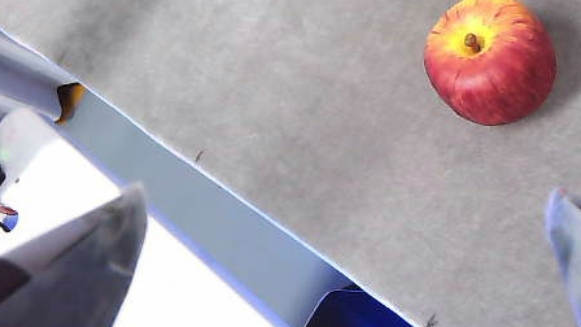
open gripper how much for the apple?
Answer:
2.9 inches
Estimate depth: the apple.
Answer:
12.3 inches
